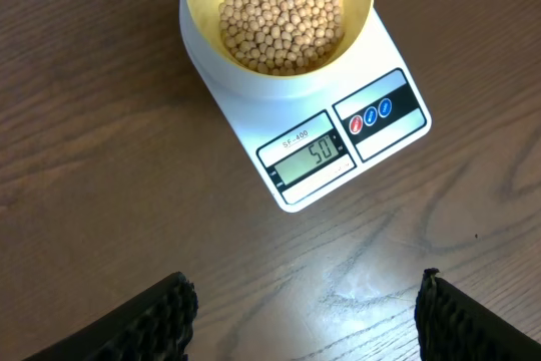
The left/right displacement of the display relative to the tool tip is 9 millimetres to the right.
The approach depth from the fingertips to the display is about 183 millimetres.
